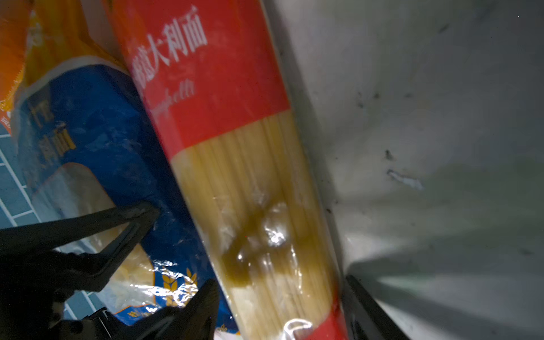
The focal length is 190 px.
Are the camera and the pack near x=235, y=118 more than 10 cm apart? Reply YES or NO. -> NO
So how far away from us is point x=337, y=181 in this picture? Measure in centimeters. -> 8.2 cm
Quick one: point x=226, y=135 nearer the lens than point x=65, y=43? Reply YES or NO. -> YES
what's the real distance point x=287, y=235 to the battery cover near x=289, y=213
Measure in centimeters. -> I can't tell, because I don't see any battery cover.
